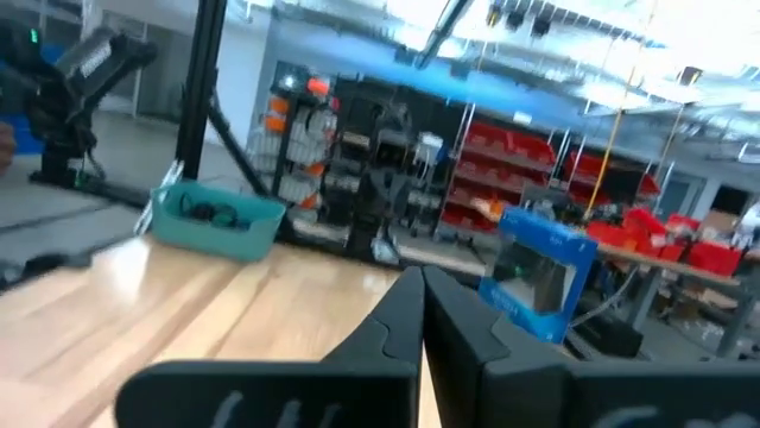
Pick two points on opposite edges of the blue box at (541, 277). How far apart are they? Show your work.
True span ≈ 15.0 cm
Edge pixels: (496, 260), (580, 293)
Span in the image = √((580 - 496)² + (293 - 260)²) = 90 px
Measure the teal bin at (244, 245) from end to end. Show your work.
True span ≈ 18.6 cm
Edge pixels: (152, 206), (275, 234)
Span in the image = √((275 - 152)² + (234 - 206)²) = 126 px
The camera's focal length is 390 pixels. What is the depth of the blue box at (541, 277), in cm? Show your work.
Distance = focal length × true span / span in the image = 390 × 15.0 / 90 = 65.0 cm
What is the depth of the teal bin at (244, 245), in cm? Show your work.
Distance = focal length × true span / span in the image = 390 × 18.6 / 126 = 57.6 cm
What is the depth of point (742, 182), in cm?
441.4
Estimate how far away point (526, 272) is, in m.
0.630
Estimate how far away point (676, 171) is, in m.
4.579
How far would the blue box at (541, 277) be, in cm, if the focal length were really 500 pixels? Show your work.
Distance = focal length × true span / span in the image = 500 × 15.0 / 90 = 83.3 cm
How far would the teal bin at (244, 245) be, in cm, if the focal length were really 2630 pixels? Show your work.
Distance = focal length × true span / span in the image = 2630 × 18.6 / 126 = 388.2 cm
